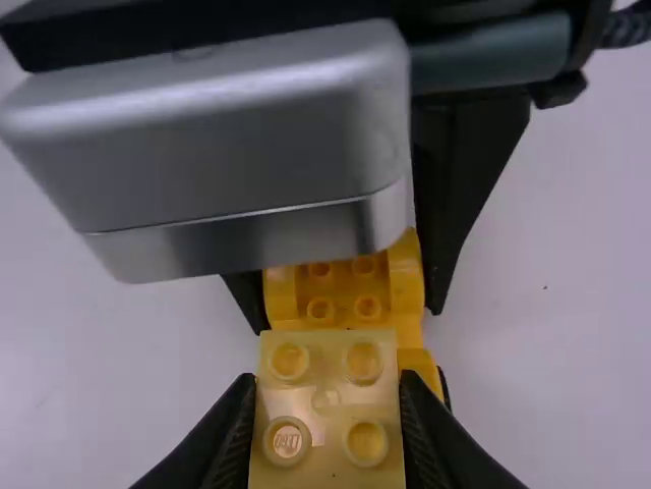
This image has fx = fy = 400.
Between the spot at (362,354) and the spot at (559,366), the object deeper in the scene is the spot at (559,366).
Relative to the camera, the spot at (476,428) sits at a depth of 5 in.
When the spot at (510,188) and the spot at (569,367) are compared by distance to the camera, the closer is the spot at (569,367).
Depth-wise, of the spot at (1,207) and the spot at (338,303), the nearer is the spot at (338,303).
